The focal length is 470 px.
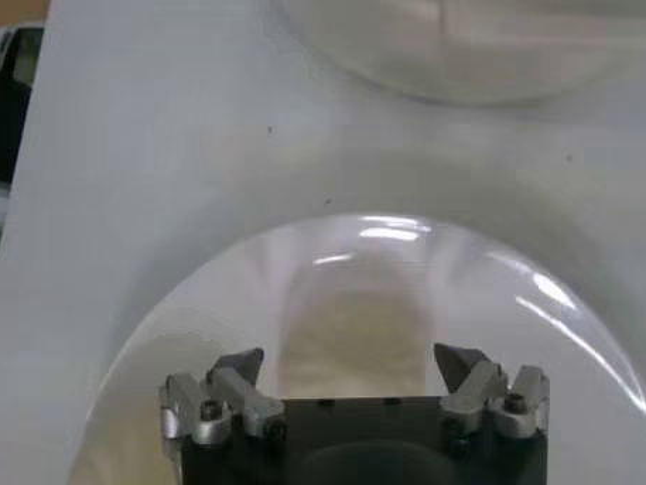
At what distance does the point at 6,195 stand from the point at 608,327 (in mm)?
937

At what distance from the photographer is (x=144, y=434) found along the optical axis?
0.725 ft

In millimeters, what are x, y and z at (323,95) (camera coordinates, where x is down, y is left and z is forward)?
(-95, 0, 305)

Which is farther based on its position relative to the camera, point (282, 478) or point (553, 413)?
point (553, 413)

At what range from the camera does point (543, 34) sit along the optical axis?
0.954 feet

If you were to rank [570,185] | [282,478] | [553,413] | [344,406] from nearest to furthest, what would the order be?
[282,478] → [344,406] → [553,413] → [570,185]

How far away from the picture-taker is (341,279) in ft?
0.872

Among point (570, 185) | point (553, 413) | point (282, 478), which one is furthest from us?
point (570, 185)

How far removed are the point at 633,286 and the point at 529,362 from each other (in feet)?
0.273

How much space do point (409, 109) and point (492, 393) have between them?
196 millimetres

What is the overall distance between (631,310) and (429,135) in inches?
6.36

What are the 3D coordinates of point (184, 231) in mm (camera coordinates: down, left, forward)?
(-7, 85, 291)

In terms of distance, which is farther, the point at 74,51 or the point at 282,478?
the point at 74,51

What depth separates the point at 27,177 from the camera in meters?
0.302

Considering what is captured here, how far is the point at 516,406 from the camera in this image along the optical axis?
147 mm

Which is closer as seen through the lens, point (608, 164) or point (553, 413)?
point (553, 413)

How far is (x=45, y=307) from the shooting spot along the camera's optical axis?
285mm

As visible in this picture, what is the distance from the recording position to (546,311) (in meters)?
0.253

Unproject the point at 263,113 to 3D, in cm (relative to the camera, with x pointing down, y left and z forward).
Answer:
(-8.3, 3.8, 30.4)

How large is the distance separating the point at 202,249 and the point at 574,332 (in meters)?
0.221

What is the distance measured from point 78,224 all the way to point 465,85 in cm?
25.8

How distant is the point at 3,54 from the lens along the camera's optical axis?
92.4 cm

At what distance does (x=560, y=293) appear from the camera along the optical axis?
0.248 metres
